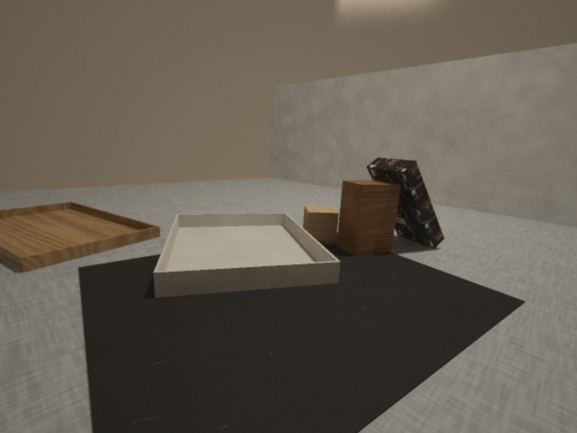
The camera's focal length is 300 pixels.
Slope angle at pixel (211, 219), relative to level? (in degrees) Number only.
90
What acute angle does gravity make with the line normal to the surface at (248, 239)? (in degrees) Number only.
0
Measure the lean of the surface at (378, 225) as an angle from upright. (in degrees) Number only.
0
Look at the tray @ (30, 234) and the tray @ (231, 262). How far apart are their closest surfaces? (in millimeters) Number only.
21
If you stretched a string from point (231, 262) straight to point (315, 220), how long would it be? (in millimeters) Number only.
151
